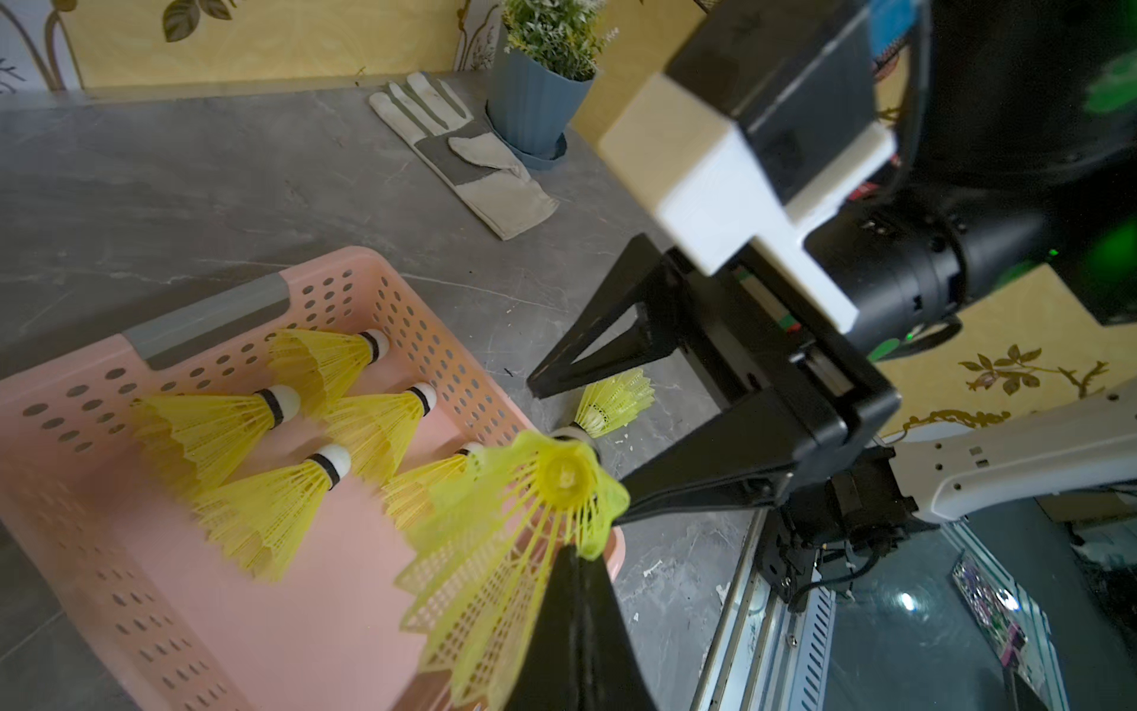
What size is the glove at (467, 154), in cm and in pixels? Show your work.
Real span ≈ 25.7 cm
Opposite edges: (396, 83), (536, 224)
Span in the image = sqrt((536 - 396)^2 + (224 - 83)^2) = 199 px
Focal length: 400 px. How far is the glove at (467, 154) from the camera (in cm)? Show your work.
Depth = focal length * real span / span in the image = 400 * 25.7 / 199 = 51.7 cm
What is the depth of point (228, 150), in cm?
37.6
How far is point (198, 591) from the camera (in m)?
0.23
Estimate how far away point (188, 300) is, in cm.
30.3
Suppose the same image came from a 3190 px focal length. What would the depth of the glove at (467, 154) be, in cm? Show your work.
Depth = focal length * real span / span in the image = 3190 * 25.7 / 199 = 412.0 cm
